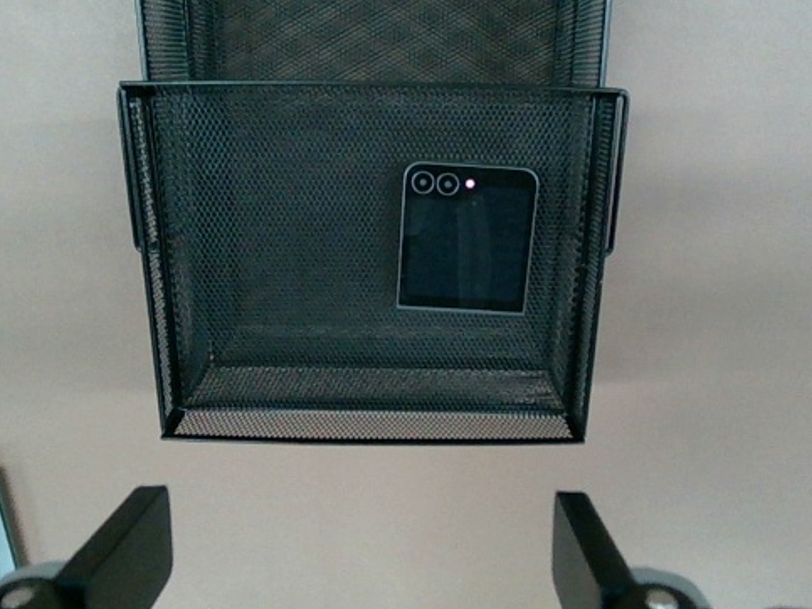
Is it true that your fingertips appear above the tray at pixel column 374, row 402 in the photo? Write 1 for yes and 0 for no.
0.
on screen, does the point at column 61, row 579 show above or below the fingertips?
The point at column 61, row 579 appears below the fingertips in the image.
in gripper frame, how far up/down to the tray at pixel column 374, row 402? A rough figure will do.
In the gripper's own frame, the vertical correction needed to align with the tray at pixel column 374, row 402 is 5 centimetres down.
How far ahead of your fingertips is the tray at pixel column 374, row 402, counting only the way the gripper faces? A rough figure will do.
Along the gripper's pointing direction, the tray at pixel column 374, row 402 lies ahead of the fingertips by 24 centimetres.
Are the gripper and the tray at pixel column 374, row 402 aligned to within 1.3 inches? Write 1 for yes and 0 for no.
0
